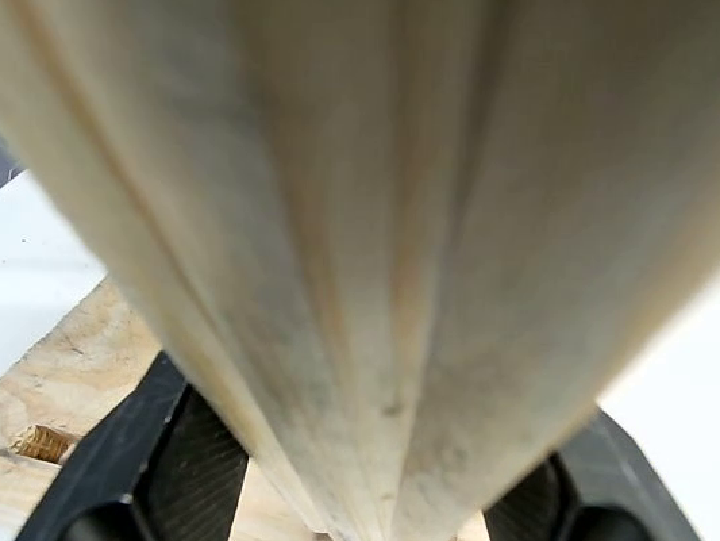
Query: Give the depth of the spot at pixel (224, 467) relative to the camera. Round it. Tell me briefly.
Result: About 7 centimeters.
Query: How far is the spot at pixel (74, 3) from me, looking through this camera? Round it. Tell me briefly.
Result: About 5 centimeters.
Query: How far are the spot at pixel (224, 467) and the spot at pixel (139, 25) from each other? Round it. Tell me briefly.
Result: Close to 7 centimeters.
